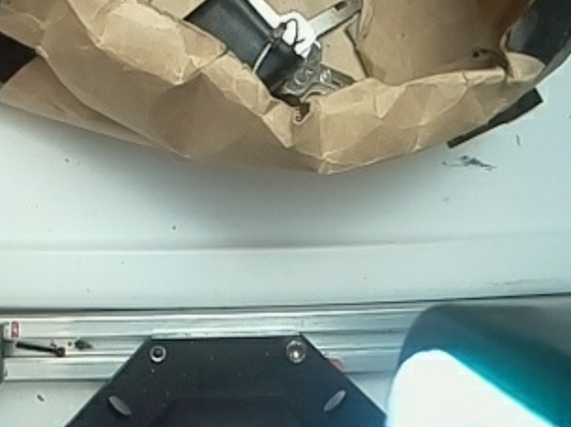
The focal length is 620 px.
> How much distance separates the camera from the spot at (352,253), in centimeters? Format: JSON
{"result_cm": 29.6}
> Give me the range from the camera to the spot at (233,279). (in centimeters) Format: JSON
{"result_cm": 28.5}
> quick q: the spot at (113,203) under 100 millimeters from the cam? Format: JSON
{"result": false}
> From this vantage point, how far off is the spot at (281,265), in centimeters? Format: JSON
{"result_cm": 28.9}
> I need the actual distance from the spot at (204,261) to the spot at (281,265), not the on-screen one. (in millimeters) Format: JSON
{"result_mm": 35}
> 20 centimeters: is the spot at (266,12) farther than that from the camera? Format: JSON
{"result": true}
